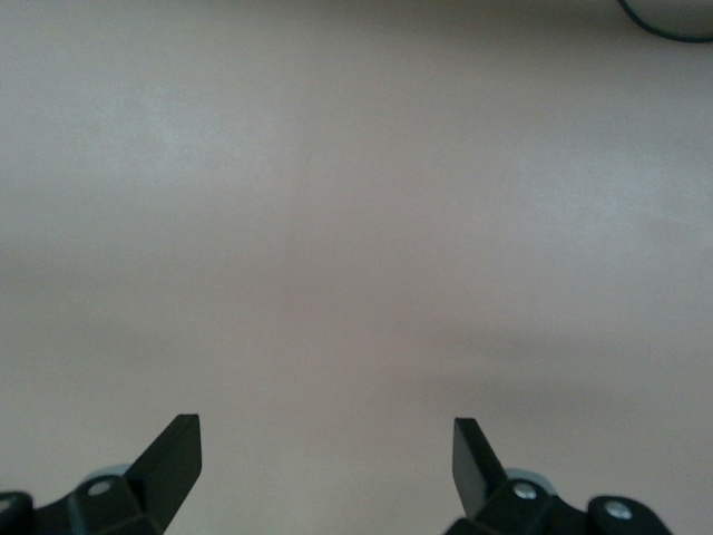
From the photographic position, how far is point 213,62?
0.548 meters

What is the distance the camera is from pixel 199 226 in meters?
0.574

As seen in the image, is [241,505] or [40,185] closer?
[40,185]

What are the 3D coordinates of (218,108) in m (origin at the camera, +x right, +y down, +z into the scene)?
(-0.182, -0.208, 0.555)

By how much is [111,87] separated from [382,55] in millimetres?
351

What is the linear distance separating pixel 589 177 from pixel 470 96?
0.193 metres

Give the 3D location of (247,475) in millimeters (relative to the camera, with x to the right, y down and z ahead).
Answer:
(-161, 298, 619)

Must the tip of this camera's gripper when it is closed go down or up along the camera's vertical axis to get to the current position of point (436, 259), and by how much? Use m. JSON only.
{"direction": "up", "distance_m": 0.073}

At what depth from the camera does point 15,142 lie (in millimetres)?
557

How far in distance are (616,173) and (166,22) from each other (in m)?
0.617

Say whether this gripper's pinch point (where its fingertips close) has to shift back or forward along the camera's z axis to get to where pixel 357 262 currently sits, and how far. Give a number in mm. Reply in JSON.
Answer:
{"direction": "forward", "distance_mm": 418}

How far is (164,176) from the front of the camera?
22.24 inches

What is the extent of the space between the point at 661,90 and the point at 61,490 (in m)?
0.997

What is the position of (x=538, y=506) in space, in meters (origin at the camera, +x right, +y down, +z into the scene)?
(0.041, 0.054, 0.098)

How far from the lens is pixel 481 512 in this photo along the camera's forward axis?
9.8cm

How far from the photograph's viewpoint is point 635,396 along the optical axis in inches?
24.07

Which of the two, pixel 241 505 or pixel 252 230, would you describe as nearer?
pixel 252 230

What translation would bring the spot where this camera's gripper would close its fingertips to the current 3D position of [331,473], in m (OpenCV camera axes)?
(-0.030, 0.235, 0.456)

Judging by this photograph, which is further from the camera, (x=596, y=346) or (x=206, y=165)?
(x=596, y=346)

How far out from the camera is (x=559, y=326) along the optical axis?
0.597 metres

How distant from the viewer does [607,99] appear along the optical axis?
0.560 meters

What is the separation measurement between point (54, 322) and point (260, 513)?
1.303 ft

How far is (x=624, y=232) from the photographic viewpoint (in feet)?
1.909

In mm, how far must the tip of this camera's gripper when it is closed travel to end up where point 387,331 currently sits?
435

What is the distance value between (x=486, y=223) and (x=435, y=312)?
0.139m
